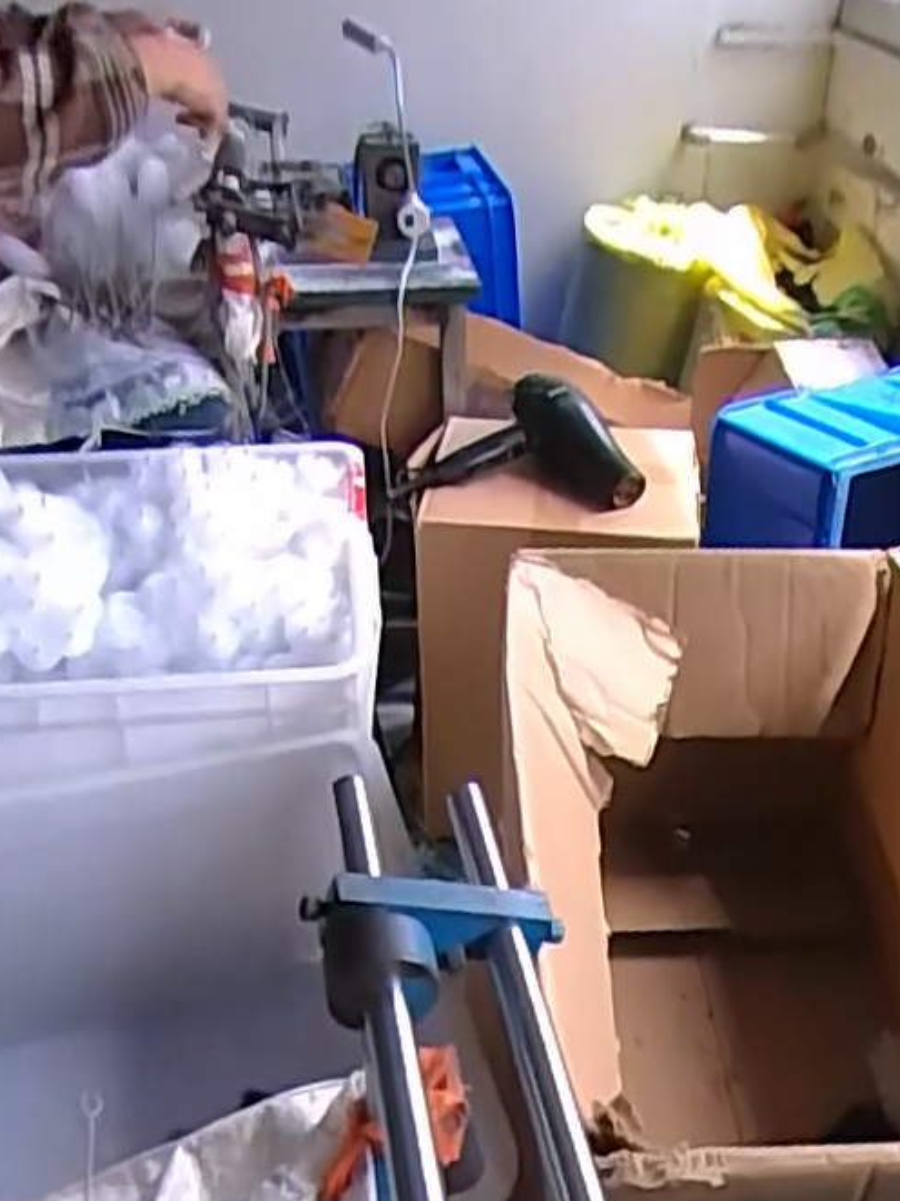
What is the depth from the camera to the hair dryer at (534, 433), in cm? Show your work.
Edges: (402, 477), (644, 492)
Physical size parallel to the image plane ≈ 27.1 cm
Apparent size = √((644 − 402)² + (492 − 477)²) = 242 px
Focal length ≈ 1190 px
Distance = focal length × physical size / apparent size = 1190 × 27.1 / 242 = 133.3 cm
